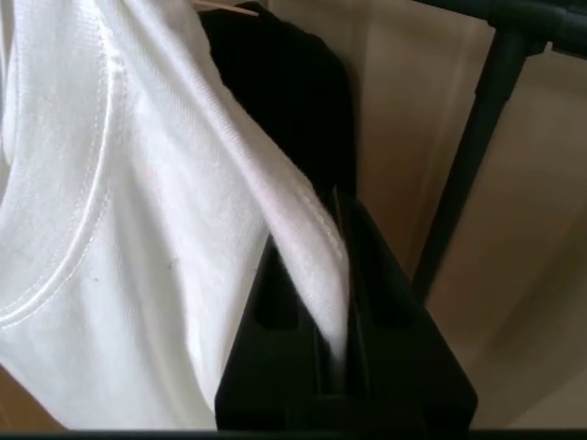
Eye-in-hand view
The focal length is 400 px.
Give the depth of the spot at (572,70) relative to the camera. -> 39.8cm
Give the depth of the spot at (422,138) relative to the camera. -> 57.8cm
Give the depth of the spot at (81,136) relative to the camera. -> 16.2cm
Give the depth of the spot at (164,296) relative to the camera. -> 18.0cm
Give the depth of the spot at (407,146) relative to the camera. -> 60.5cm
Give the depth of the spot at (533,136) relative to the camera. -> 46.6cm
